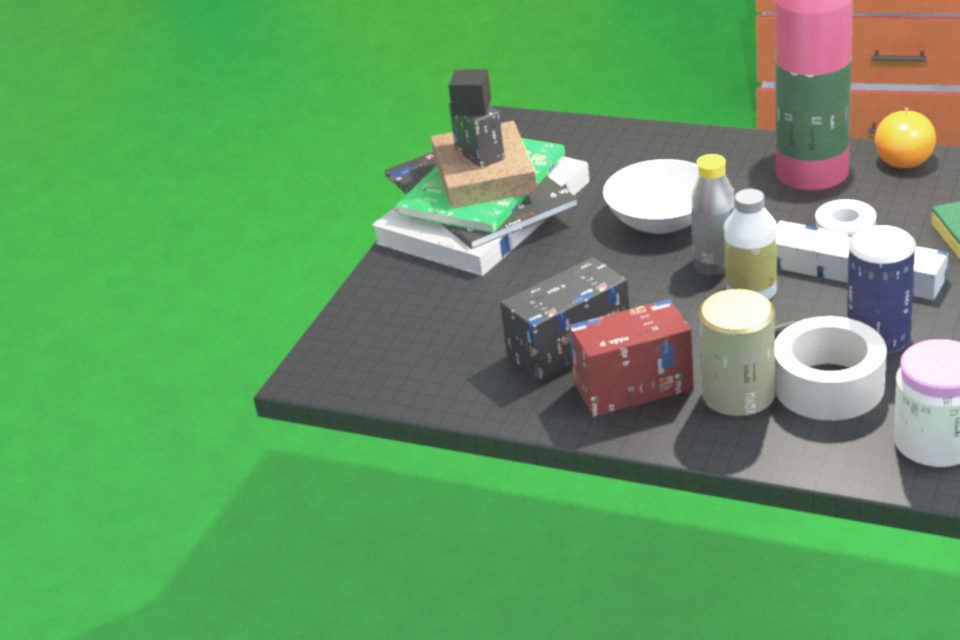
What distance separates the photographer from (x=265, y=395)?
1.74 metres

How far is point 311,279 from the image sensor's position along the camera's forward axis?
3385 millimetres

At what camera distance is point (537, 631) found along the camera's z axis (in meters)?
2.50

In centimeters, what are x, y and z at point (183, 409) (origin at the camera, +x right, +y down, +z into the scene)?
(-56.3, 17.0, 306.5)

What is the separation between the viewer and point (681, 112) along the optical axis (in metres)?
3.79

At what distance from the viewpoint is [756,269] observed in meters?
1.75

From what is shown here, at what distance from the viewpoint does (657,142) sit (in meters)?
2.09

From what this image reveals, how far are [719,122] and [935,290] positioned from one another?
6.679 feet

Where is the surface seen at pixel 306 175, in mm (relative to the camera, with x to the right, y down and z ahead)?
(-403, -336, 3748)

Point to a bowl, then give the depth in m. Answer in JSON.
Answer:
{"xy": [653, 195], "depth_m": 1.970}

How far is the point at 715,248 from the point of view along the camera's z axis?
1.81 meters

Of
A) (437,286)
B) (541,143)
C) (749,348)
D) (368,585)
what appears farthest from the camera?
(368,585)

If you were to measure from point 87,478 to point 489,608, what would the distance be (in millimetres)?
837

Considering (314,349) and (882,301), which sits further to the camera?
(314,349)

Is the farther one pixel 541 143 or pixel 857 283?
pixel 541 143

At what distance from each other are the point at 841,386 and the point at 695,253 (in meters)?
0.31

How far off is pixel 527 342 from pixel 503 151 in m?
0.33

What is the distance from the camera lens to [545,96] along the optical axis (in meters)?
3.94
